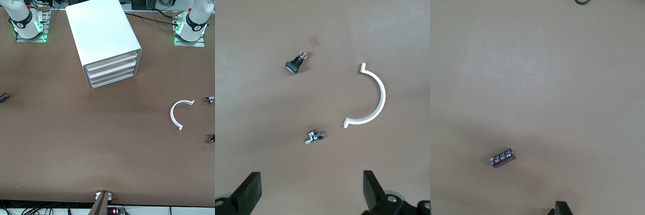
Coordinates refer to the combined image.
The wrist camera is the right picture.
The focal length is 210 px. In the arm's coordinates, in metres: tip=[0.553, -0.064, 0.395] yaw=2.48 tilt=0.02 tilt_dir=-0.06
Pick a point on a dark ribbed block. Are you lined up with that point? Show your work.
Dark ribbed block: at (503, 158)
Going straight down, the gripper lands at: (506, 132)
Error right in the picture ≈ -0.009 m
Error up in the picture ≈ -0.064 m
Picture right, in the arm's axes = (cos(yaw), sin(yaw)) = (cos(2.48), sin(2.48)) = (-0.789, 0.614)
Picture up, in the arm's axes = (-sin(yaw), cos(yaw)) = (-0.614, -0.789)
Move = error right × picture right + error up × picture up = -0.009 × (-0.789, 0.614) + (-0.064) × (-0.614, -0.789) = (0.046, 0.045) m
Target = tip + move = (0.553, -0.064) + (0.046, 0.045) = (0.599, -0.019) m
Distance to move = √(0.046² + 0.045²) = 0.064 m
Lined up (within 0.02 m)? 0.064 ≥ 0.02, so no
